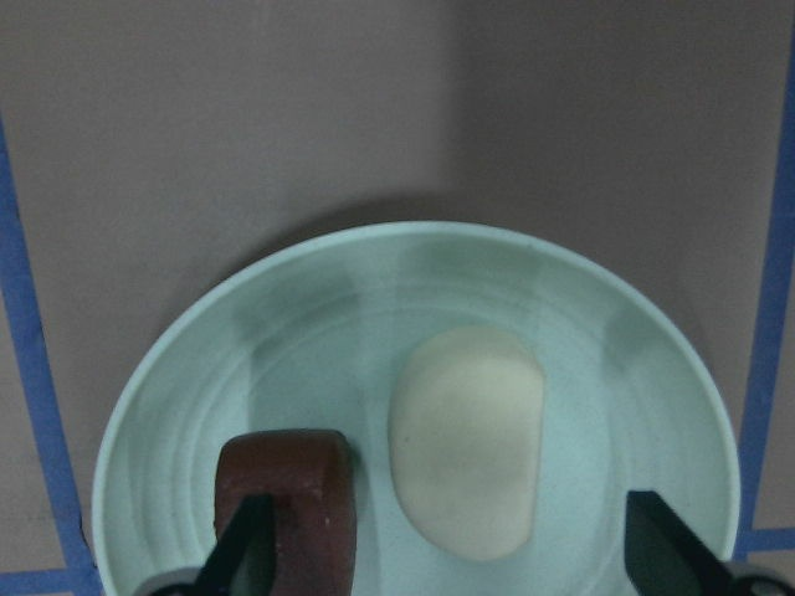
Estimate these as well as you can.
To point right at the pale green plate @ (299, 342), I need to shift 0.044 m left and 0.042 m up.
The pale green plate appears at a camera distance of 0.183 m.
